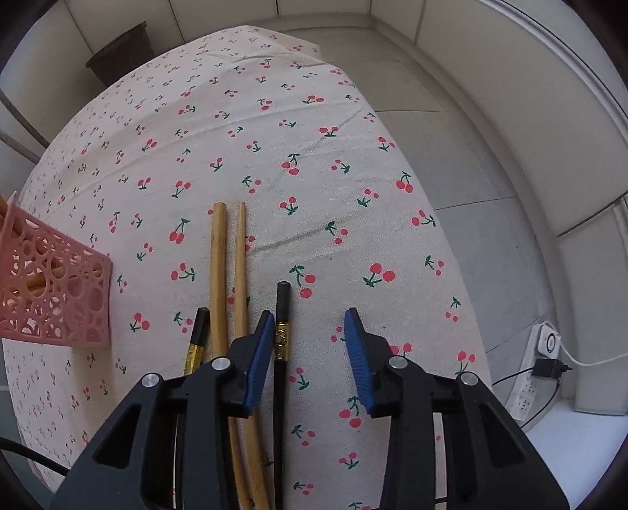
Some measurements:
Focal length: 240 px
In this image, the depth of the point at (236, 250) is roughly 5.4 inches.
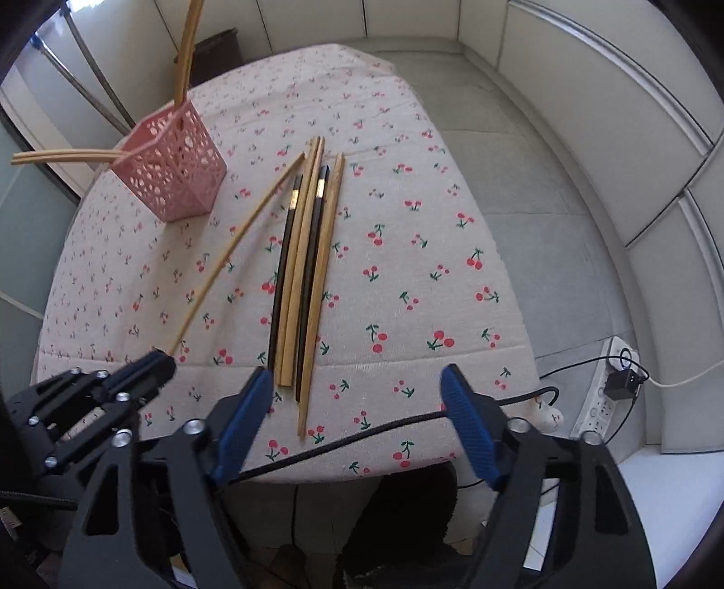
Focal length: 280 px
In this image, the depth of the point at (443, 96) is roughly 27.5 inches.
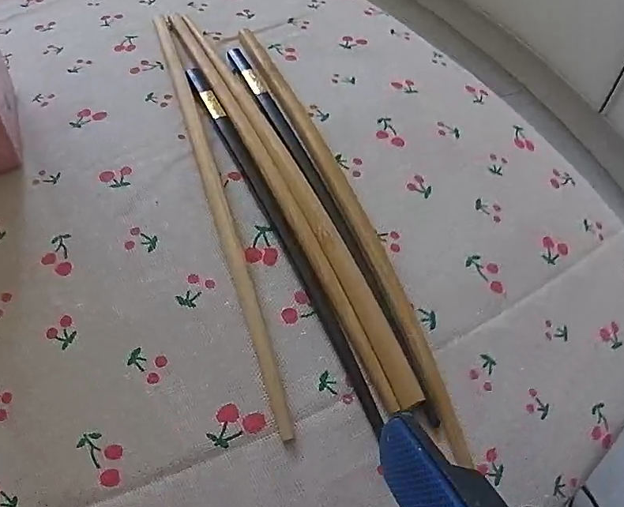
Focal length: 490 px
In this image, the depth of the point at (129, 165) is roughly 7.6 inches.
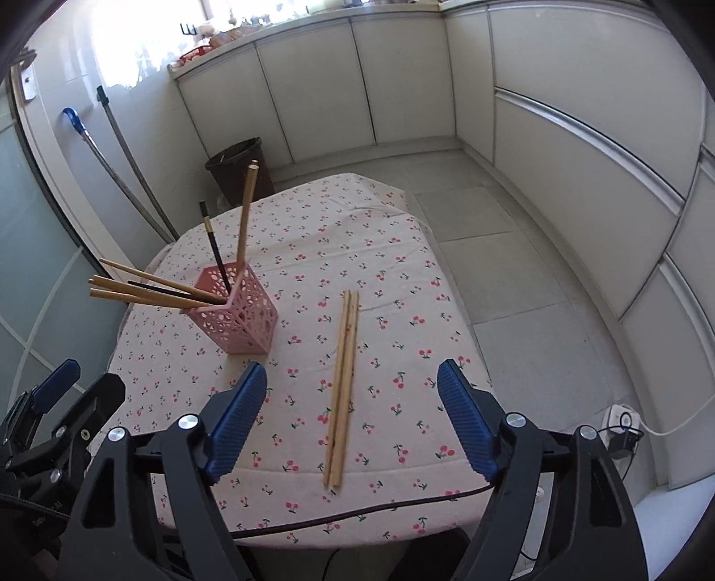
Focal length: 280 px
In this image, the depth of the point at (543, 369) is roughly 18.9 inches.
